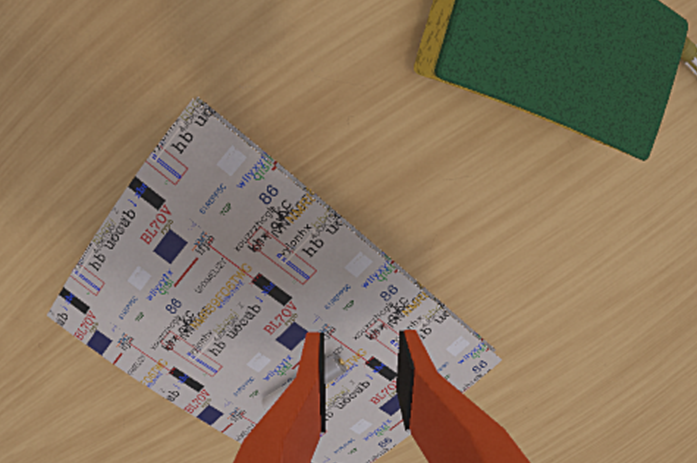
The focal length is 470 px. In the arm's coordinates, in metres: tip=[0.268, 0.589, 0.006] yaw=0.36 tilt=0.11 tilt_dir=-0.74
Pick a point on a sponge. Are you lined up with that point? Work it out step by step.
Sponge: pixel (561, 54)
Going straight down, the gripper lands at: (347, 288)
Error right in the picture ≈ 0.072 m
Error up in the picture ≈ 0.101 m
Picture right, in the arm's axes = (cos(yaw), sin(yaw)) = (cos(0.36), sin(0.36)) = (0.936, 0.352)
Picture up, in the arm's axes = (-sin(yaw), cos(yaw)) = (-0.352, 0.936)
Move = error right × picture right + error up × picture up = 0.072 × (0.936, 0.352) + 0.101 × (-0.352, 0.936) = (0.032, 0.120) m
Goal = tip + move = (0.268, 0.589) + (0.032, 0.120) = (0.300, 0.709) m
Distance to move = √(0.032² + 0.120²) = 0.124 m
Lined up (within 0.02 m)? 0.124 ≥ 0.02, so no
